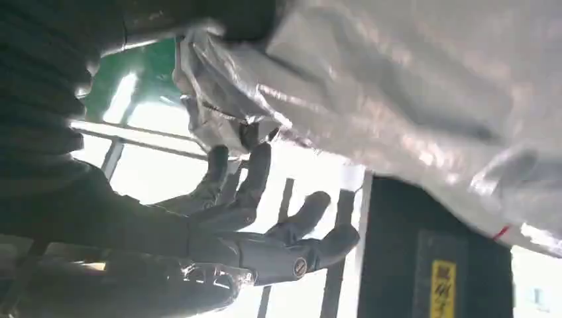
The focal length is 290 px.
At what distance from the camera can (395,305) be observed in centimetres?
27.1

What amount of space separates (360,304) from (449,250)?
0.107 meters

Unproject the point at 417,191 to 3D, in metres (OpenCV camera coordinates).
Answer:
(0.146, 0.032, 0.305)

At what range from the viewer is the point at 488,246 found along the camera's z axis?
0.288 meters

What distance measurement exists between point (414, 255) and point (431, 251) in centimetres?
1.8

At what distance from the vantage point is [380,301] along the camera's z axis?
27.2 centimetres

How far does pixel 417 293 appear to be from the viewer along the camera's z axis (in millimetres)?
274

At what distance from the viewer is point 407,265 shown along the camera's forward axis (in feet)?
0.925

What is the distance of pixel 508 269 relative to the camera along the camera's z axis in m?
0.282

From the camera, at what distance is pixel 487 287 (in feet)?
0.908

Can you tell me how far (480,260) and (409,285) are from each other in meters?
0.078

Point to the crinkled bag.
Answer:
[411, 99]

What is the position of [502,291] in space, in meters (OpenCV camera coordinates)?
(0.215, 0.127, 0.276)

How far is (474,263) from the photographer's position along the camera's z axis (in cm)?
28.3
